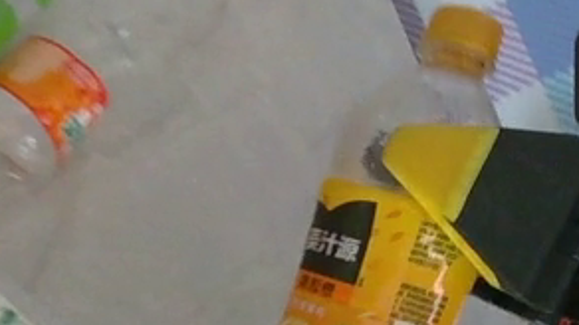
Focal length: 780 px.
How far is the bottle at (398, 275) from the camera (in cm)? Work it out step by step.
Physical size ≈ 6.1 cm
Edges: (303, 245), (464, 296)
Size in pixels = √((464 - 303)² + (296 - 245)²) = 169 px
Distance from the camera = focal length × physical size / size in pixels = 780 × 6.1 / 169 = 28.2 cm
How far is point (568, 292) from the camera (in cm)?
27.5
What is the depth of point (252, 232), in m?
0.517
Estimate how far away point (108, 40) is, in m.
0.416
